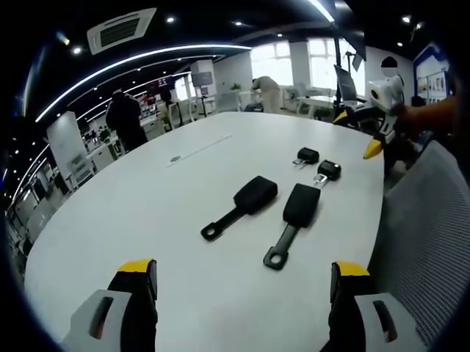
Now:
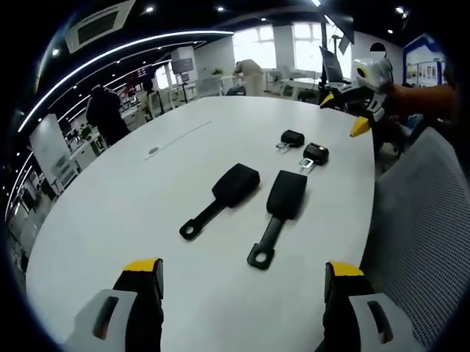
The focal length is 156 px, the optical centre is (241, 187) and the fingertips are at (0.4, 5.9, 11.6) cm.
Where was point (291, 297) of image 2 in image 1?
[301, 297]
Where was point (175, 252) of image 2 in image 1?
[195, 252]
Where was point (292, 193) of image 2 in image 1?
[307, 204]
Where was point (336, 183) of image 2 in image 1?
[348, 197]
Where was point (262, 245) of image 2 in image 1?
[277, 248]
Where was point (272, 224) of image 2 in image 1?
[287, 231]
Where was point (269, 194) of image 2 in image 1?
[286, 204]
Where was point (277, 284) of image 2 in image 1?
[289, 285]
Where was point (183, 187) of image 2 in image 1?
[205, 194]
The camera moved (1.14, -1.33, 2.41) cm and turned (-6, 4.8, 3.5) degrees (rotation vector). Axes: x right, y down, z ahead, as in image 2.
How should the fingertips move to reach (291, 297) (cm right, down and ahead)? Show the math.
Same point in image 1: (301, 297)
Lens distortion: large, but it has little effect on this depth
With the camera's turn undone = (301, 297) rotated by (6, -4.8, -3.5) degrees = (289, 268)
Shift in y = 268 − 297 = -29 px
Pixels from centre = 268 − 187 = 81 px
Depth = (focal length × move down − pixels from centre × move ahead) / shift = (156 × (-1.33) − 81 × 2.41) / (-29) = (-207.48 − 195.21) / (-29) = -402.69 / (-29) = 13.9 cm
Right of the camera ≈ 5.6 cm
Down from the camera ≈ 12.5 cm
Offset = (right, down, depth) − fingertips = (5.6, 12.5, 13.9) − (0.4, 5.9, 11.6) = (5.2, 6.6, 2.3) cm
Between the fingers? no
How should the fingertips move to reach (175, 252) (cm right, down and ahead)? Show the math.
Same point in image 1: (195, 252)
Lens distortion: too large to triangulate
Depth by eye ≈ 20.5 cm
Right of the camera ≈ -9.9 cm
Down from the camera ≈ 9.8 cm
Offset = (right, down, depth) − fingertips = (-9.9, 9.8, 20.5) − (0.4, 5.9, 11.6) = (-10.3, 3.9, 8.9) cm
Between the fingers? no
